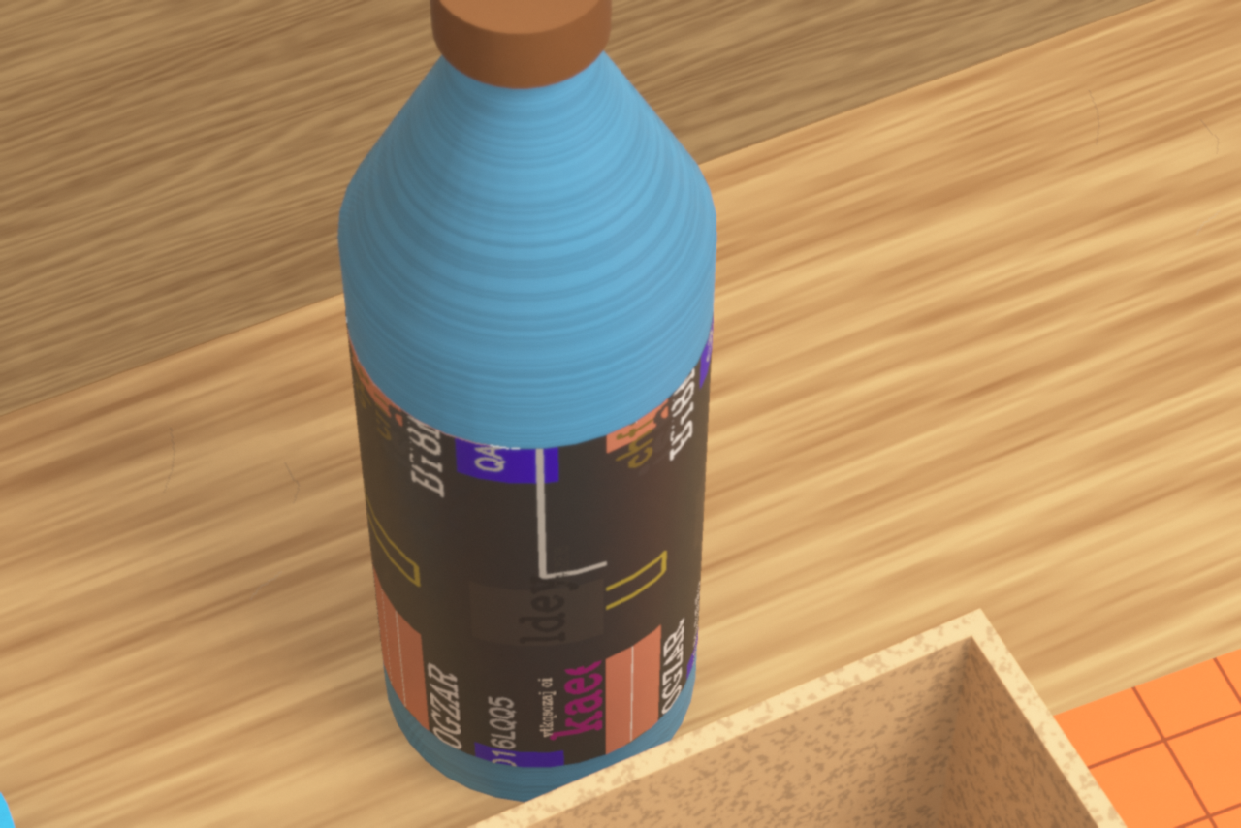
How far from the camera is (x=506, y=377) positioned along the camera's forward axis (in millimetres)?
528

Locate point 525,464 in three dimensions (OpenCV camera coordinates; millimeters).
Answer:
(-17, 9, 549)

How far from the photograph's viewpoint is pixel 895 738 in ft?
1.798

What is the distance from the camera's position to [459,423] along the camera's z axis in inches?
21.35

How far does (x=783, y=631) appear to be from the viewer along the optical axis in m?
0.674

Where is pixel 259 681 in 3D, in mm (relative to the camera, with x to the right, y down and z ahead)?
(-79, 58, 666)

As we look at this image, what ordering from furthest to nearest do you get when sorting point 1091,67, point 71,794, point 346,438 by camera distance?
point 1091,67, point 346,438, point 71,794

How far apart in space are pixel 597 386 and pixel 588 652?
86 mm

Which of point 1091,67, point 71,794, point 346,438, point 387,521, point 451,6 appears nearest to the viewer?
point 451,6

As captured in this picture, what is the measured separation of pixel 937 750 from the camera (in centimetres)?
56.0

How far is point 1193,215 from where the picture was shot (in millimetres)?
747

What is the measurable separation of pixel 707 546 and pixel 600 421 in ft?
0.490

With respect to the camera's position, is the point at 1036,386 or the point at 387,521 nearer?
the point at 387,521

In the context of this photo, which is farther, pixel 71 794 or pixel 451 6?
pixel 71 794

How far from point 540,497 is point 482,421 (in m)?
0.024

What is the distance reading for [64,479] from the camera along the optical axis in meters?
0.698

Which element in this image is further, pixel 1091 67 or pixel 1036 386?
pixel 1091 67

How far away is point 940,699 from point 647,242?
0.098 meters

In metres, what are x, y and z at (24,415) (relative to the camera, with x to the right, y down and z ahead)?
(-0.139, 0.000, 0.708)

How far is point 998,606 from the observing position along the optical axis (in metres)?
0.678

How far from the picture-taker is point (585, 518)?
1.854ft

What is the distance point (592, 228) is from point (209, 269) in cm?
134.9
